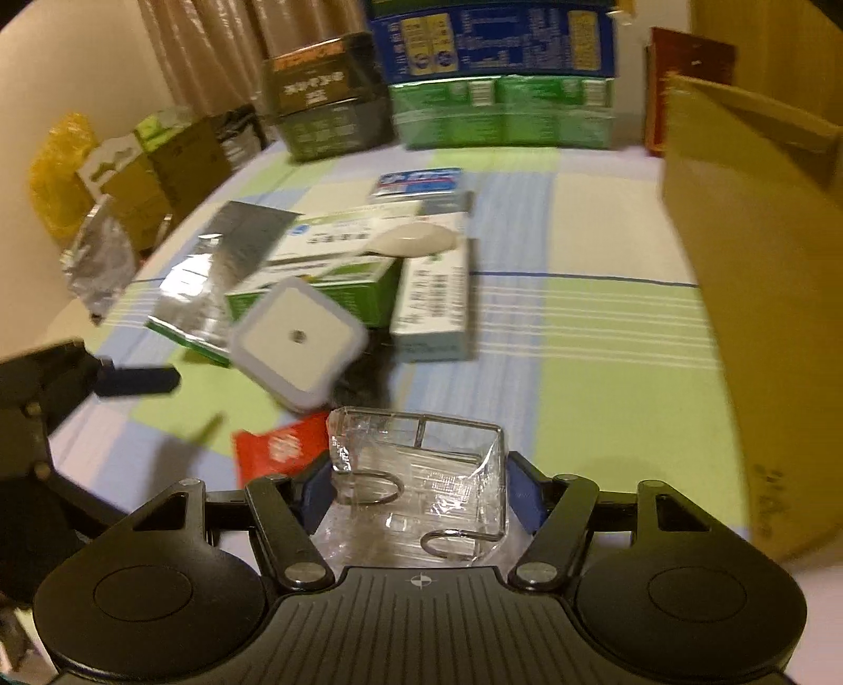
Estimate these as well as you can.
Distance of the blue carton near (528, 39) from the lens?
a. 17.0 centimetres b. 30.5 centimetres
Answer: b.
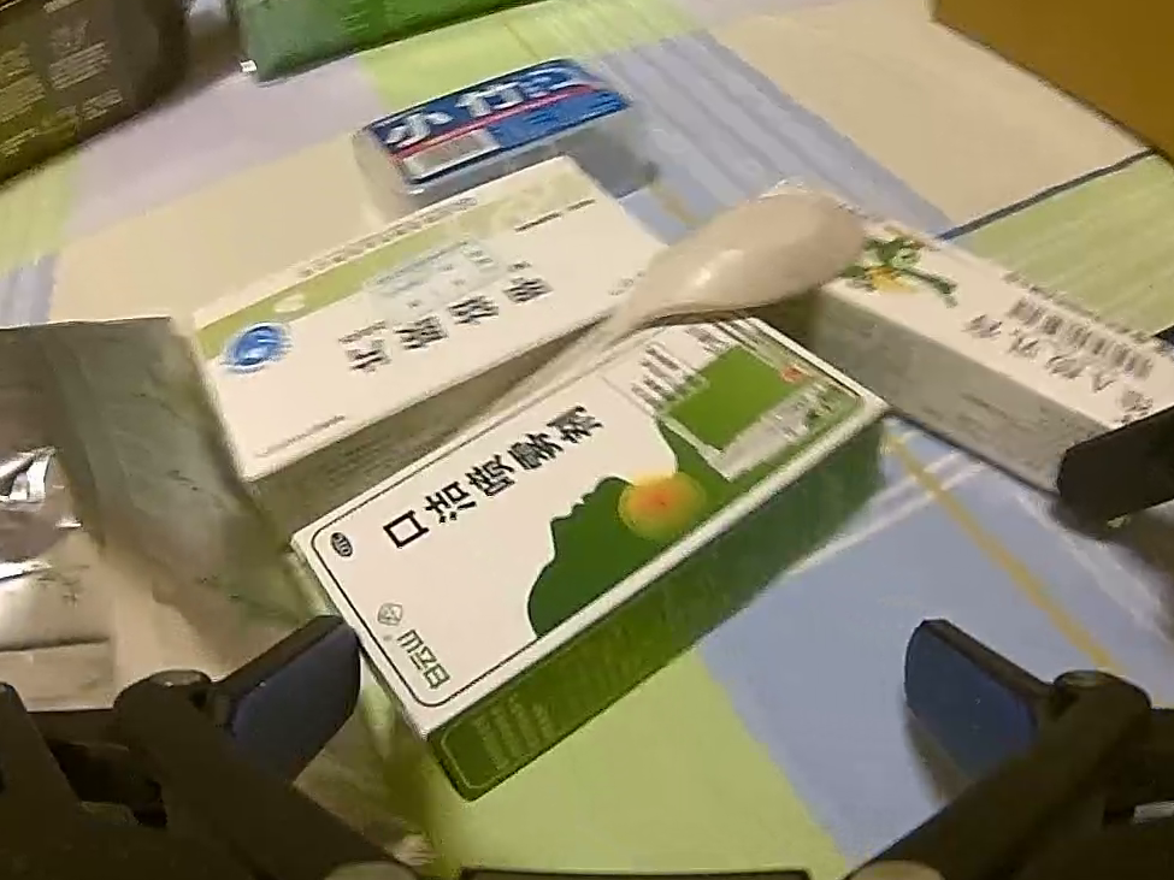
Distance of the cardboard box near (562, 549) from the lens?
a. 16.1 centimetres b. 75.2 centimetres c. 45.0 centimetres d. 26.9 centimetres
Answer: a.
